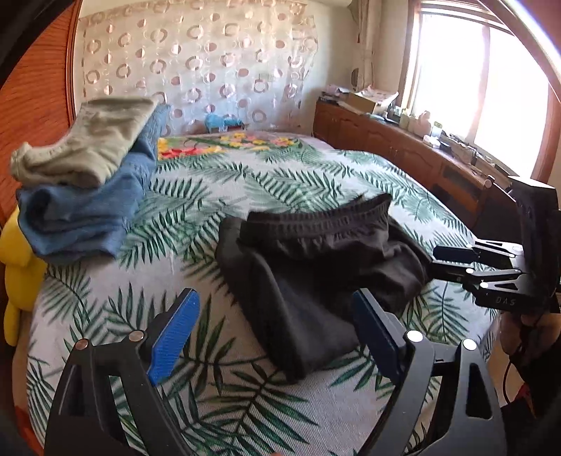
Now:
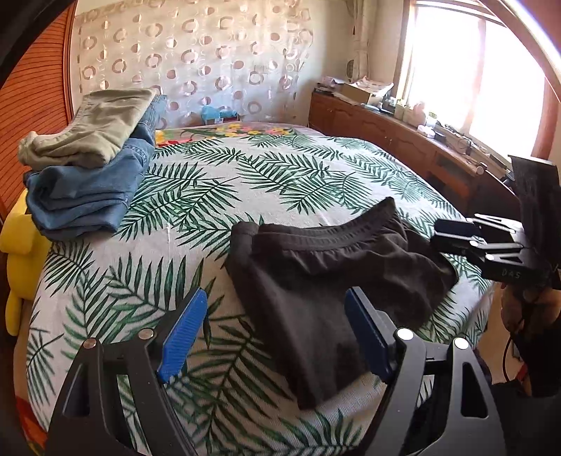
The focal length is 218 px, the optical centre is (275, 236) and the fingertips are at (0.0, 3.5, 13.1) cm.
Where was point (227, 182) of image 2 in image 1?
[235, 203]
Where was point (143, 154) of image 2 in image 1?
[143, 172]
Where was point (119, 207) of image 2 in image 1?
[118, 232]
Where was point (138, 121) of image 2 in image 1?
[138, 135]
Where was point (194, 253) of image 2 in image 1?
[201, 287]
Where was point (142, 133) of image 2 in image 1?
[143, 147]
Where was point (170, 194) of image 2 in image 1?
[173, 216]
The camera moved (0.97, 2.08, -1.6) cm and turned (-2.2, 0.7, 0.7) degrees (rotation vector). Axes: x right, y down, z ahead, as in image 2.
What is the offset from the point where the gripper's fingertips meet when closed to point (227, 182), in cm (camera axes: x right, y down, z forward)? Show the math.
Same point in image 1: (235, 203)
Lens distortion: too large to triangulate
Estimated depth ≈ 26.5 cm
Right of the camera ≈ -6.1 cm
Down from the camera ≈ -6.8 cm
Offset = (right, down, depth) - fingertips = (-6.1, -6.8, 26.5) - (0.0, 3.5, 13.1) = (-6.1, -10.3, 13.4) cm
Is that point where the fingertips would close? no
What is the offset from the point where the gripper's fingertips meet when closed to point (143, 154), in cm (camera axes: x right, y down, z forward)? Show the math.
Same point in image 1: (143, 172)
Lens distortion: too large to triangulate
Estimated depth ≈ 19.7 cm
Right of the camera ≈ -14.6 cm
Down from the camera ≈ -9.1 cm
Offset = (right, down, depth) - fingertips = (-14.6, -9.1, 19.7) - (0.0, 3.5, 13.1) = (-14.6, -12.6, 6.6) cm
Is that point where the fingertips would close? no
